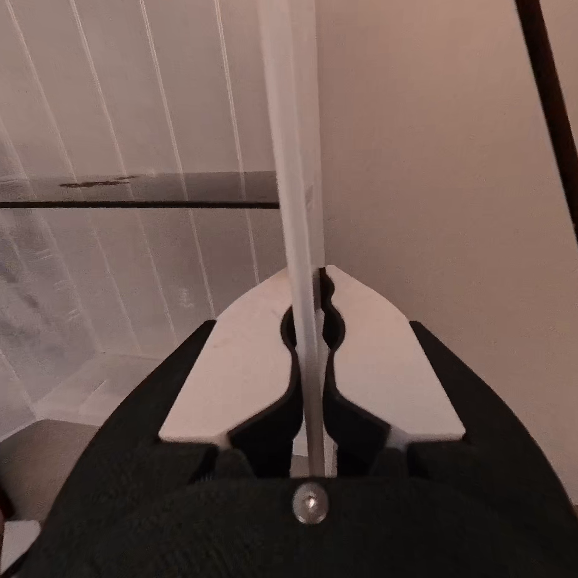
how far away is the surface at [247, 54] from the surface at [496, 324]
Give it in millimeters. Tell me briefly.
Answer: Around 219 millimetres, point to point.
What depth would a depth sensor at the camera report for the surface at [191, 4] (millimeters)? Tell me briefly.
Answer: Estimated at 137 millimetres.
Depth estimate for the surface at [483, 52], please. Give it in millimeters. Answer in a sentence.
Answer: That's 165 millimetres.
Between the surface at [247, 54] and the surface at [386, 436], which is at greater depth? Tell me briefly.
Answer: The surface at [247, 54], by depth.
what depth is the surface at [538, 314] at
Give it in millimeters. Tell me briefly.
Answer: 192 millimetres.
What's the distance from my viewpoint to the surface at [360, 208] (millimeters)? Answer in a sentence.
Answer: The surface at [360, 208] sits about 216 millimetres away.
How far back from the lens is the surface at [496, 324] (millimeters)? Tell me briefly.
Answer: Approximately 204 millimetres.
